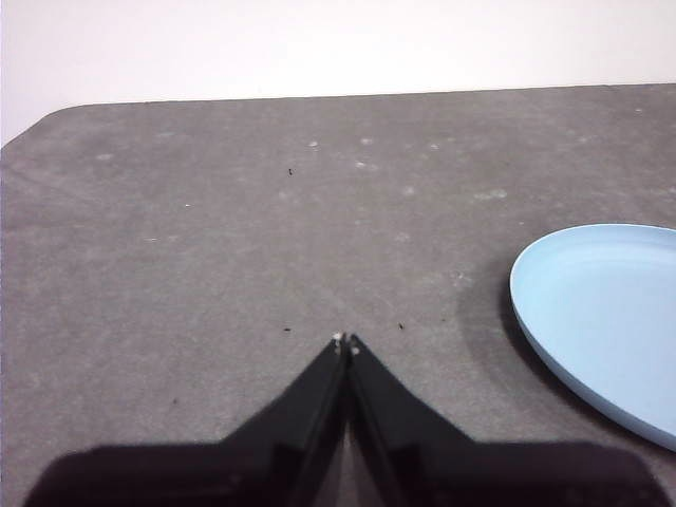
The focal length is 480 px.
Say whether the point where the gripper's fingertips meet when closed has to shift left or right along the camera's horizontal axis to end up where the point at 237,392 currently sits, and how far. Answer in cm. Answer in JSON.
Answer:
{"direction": "left", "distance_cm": 6.0}

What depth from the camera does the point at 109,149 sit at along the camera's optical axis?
56.7 cm

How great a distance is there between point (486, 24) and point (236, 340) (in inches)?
25.36

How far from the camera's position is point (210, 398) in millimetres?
259

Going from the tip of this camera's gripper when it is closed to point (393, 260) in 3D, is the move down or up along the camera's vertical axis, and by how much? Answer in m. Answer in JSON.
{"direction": "up", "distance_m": 0.025}

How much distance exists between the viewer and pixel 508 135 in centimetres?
59.7

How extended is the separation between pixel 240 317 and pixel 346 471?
12.7 centimetres

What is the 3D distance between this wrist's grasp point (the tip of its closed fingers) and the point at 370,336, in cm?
17.5

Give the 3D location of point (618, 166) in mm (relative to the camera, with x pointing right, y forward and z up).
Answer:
(292, 517, 94)

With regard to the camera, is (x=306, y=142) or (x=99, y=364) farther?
(x=306, y=142)

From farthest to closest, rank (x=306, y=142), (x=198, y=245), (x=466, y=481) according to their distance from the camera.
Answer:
(x=306, y=142) > (x=198, y=245) > (x=466, y=481)

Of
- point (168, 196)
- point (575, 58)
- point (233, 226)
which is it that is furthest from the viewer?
point (575, 58)

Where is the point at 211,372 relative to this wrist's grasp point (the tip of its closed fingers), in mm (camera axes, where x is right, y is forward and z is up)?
(-77, 151, -38)

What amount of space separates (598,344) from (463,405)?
9.7 centimetres

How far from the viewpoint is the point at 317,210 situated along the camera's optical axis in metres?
0.437

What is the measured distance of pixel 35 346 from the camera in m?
0.293

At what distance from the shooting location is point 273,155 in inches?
21.64

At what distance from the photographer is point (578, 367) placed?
0.271m

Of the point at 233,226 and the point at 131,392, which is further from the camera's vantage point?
the point at 233,226

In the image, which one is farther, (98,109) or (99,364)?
(98,109)

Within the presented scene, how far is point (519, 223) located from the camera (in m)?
0.415

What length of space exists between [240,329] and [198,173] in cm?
26.0

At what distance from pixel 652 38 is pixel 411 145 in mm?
494

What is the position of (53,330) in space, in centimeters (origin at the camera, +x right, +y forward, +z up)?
(-18.5, 30.5, -4.8)

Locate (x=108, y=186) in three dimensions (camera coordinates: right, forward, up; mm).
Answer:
(-237, 482, 68)

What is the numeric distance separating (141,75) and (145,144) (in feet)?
0.624

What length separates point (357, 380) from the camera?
10.1cm
